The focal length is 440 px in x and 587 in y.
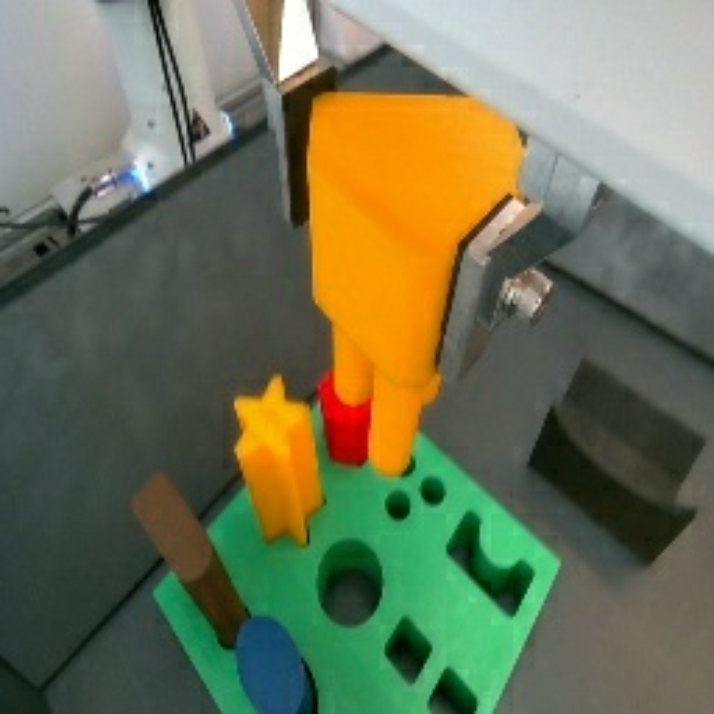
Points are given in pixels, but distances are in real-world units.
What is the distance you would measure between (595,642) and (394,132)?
37.1 centimetres

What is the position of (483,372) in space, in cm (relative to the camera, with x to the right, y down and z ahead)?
(15.6, 1.1, 50.3)

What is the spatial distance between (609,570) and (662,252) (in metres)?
0.306

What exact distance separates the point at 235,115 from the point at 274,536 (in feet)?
2.223

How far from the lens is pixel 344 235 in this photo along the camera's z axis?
0.131 metres

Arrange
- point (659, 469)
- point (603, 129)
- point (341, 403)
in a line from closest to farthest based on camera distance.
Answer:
point (603, 129) < point (341, 403) < point (659, 469)

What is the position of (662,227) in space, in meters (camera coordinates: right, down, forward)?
(0.376, -0.119, 0.518)

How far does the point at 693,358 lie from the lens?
0.501 metres

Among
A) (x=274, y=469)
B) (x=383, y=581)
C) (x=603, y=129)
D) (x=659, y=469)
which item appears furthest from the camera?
(x=659, y=469)

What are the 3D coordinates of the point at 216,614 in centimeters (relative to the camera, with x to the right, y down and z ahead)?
(-8.6, 12.4, 28.0)

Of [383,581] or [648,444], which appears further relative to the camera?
[648,444]

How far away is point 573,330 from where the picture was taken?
53.0cm

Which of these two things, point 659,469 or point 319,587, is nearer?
point 319,587

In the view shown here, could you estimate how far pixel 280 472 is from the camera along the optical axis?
30.0 centimetres

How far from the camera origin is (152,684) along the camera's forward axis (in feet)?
1.160

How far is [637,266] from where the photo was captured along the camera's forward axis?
528 millimetres

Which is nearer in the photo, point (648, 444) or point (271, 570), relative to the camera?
point (271, 570)

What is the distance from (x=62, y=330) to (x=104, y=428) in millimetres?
71

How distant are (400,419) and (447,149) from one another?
0.075 meters

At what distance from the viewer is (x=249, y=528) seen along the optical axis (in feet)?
1.202

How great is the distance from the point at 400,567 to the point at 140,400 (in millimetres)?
254

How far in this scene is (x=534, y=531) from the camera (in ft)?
1.336

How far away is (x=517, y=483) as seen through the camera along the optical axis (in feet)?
1.416
